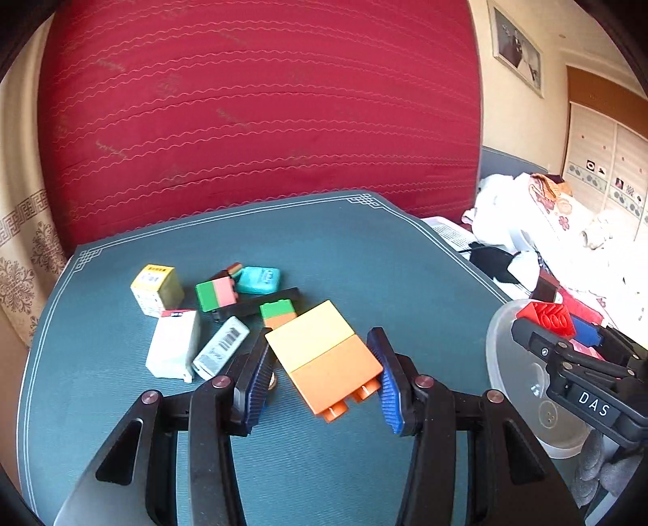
**Point (447, 341) closer than 60 cm to the lens? True or false?**
True.

**What's the camera's distance to point (123, 312)? [cm]**
26.0

**please estimate depth for point (184, 376)
[cm]**
19.9

**So is point (235, 450) further from the camera than 33 cm, would you say? True or false?**
False.

**Does point (246, 185) lie farther from the camera than point (175, 297)? True or false?**
True.

